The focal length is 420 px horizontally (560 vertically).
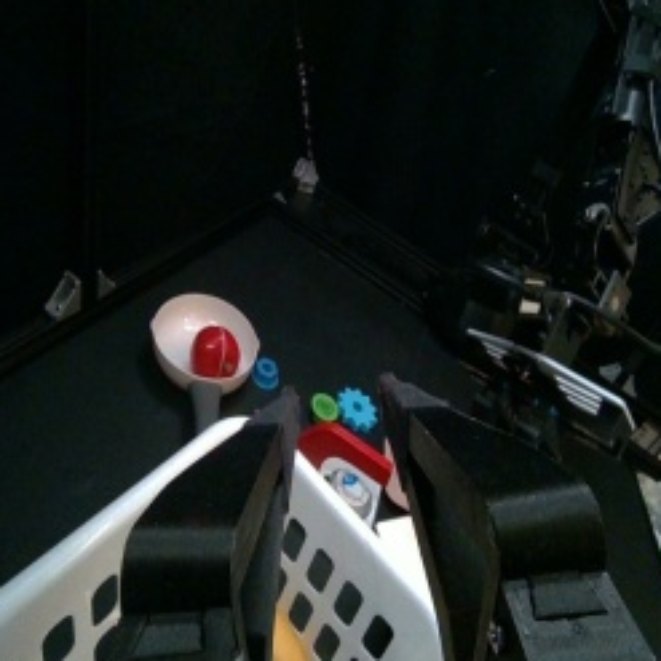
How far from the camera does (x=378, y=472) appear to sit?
389 millimetres

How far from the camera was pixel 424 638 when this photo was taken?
10.09 inches

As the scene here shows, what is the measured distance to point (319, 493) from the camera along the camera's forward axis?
28.9 cm

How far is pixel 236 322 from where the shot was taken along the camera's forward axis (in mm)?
537

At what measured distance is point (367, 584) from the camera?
275mm

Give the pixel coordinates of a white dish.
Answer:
(204, 338)

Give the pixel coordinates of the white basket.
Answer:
(103, 539)

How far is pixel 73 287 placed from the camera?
47.2 centimetres
